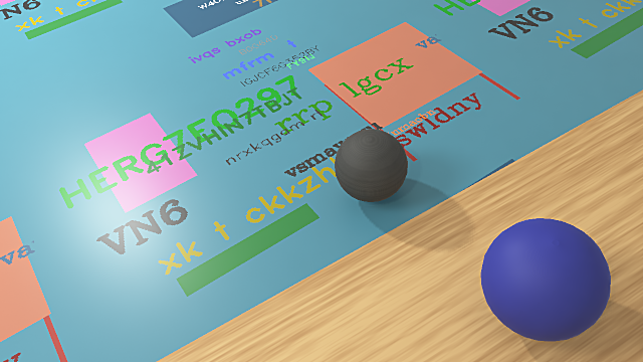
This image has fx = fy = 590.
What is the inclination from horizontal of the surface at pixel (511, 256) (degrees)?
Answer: 39
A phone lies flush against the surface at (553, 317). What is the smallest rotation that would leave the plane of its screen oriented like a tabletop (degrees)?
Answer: 68
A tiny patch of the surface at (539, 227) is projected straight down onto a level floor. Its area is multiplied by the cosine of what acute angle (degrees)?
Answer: 25
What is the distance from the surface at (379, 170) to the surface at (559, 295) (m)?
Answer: 0.12
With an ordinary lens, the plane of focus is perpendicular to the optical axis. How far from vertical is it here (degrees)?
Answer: 48
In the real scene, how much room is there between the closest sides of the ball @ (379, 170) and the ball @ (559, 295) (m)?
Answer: 0.07
